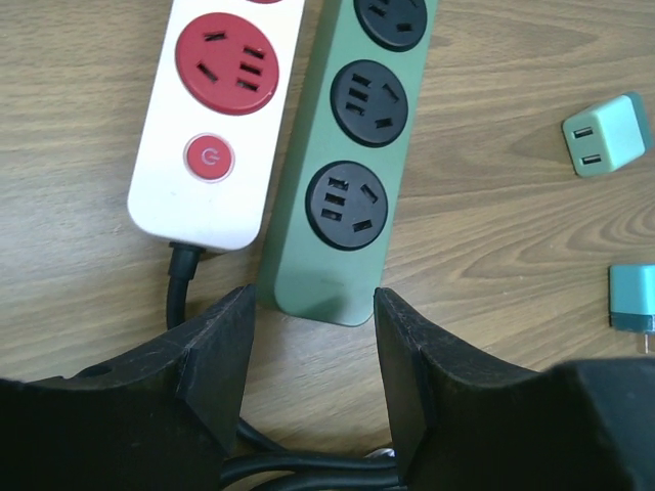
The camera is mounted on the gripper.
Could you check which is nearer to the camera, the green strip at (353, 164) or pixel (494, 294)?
The green strip at (353, 164).
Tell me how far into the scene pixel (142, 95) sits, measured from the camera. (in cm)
15.9 cm.
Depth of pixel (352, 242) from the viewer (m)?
0.159 m.
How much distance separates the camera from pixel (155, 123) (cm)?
13.3 cm.
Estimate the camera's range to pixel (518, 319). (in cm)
24.1 cm.
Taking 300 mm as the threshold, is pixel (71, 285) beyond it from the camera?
No.
